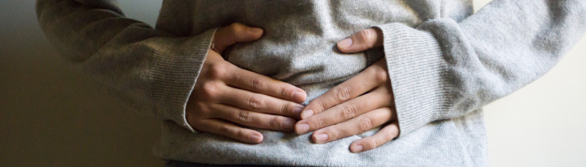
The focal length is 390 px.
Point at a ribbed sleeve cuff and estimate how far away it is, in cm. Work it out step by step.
Pixel: (415, 75)
Endpoints: (405, 25), (424, 123)
Size in the image = sqrt((424 - 405)^2 + (123 - 25)^2) = 100 px
Actual size: about 9.8 cm
Distance from the camera = focal length * actual size / size in the image = 390 * 9.8 / 100 = 38.2 cm
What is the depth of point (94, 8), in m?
0.507
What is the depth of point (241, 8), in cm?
41.0
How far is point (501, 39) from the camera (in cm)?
40.2
